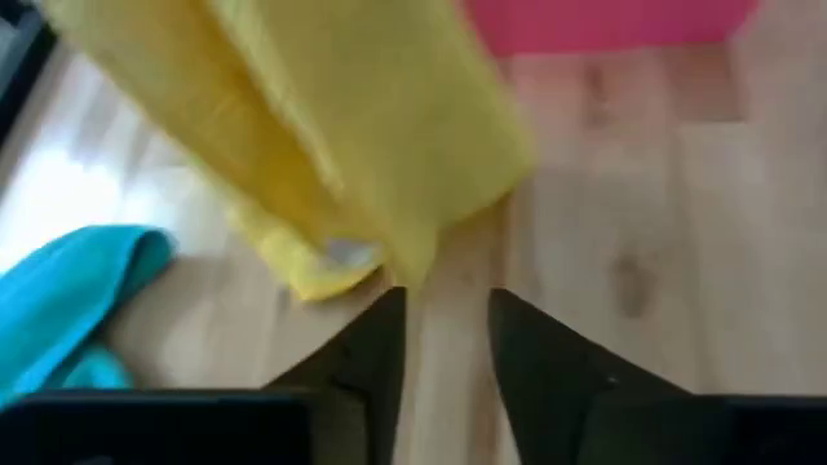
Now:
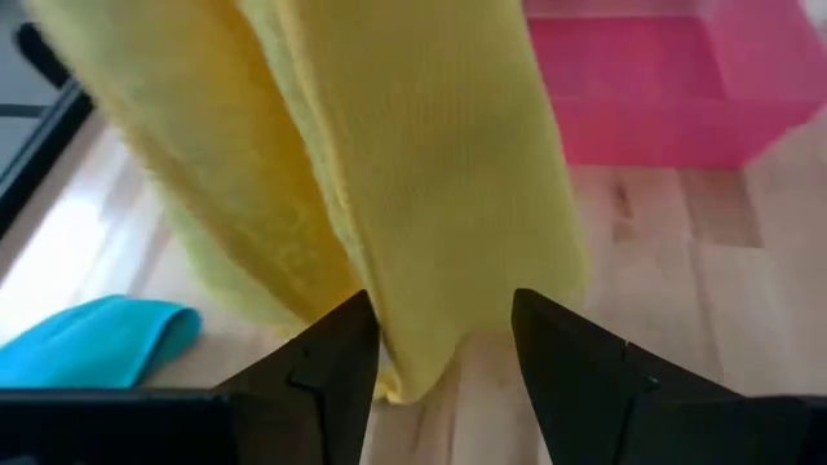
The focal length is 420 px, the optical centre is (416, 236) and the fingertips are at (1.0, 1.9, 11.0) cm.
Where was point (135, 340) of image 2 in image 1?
[108, 266]
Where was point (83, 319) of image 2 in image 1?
[60, 250]
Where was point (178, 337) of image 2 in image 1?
[151, 260]
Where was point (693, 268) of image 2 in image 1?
[671, 145]
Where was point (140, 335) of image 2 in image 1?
[112, 261]
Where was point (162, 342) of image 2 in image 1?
[134, 266]
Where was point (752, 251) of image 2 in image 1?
[735, 125]
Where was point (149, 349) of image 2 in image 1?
[122, 272]
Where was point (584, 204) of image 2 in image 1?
[558, 94]
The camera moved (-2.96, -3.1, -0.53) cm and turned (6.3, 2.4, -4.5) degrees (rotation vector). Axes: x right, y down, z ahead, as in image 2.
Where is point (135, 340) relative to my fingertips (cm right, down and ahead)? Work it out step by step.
In image 1: (108, 266)
Lens distortion: small
Corrected for the turn = (108, 266) rotated by (-6.3, -2.4, 4.5) degrees = (73, 288)
Disparity in x = 73 - 135 = -62 px
Pixels from centre = 73 - 416 = -343 px
Depth = (focal length * move right - pixels from centre * move ahead) / disparity = (420 * (-2.96) - (-343) * (-0.53)) / (-62) = (-1243.2 - 181.79) / (-62) = -1424.99 / (-62) = 23.0 cm
Right of the camera ≈ -15.7 cm
Down from the camera ≈ 5.7 cm
Offset = (right, down, depth) - fingertips = (-15.7, 5.7, 23.0) - (1.0, 1.9, 11.0) = (-16.7, 3.8, 12.0) cm
Between the fingers? no
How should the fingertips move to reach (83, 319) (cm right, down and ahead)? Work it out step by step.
In image 1: (60, 250)
Lens distortion: small
Corrected for the turn = (60, 250) rotated by (-6.3, -2.4, 4.5) degrees = (24, 268)
Disparity in x = 24 - 83 = -59 px
Pixels from centre = 24 - 416 = -392 px
Depth = (focal length * move right - pixels from centre * move ahead) / disparity = (420 * (-2.96) - (-392) * (-0.53)) / (-59) = (-1243.2 - 207.76) / (-59) = -1450.96 / (-59) = 24.6 cm
Right of the camera ≈ -19.8 cm
Down from the camera ≈ 4.9 cm
Offset = (right, down, depth) - fingertips = (-19.8, 4.9, 24.6) - (1.0, 1.9, 11.0) = (-20.8, 3.0, 13.6) cm
Between the fingers? no
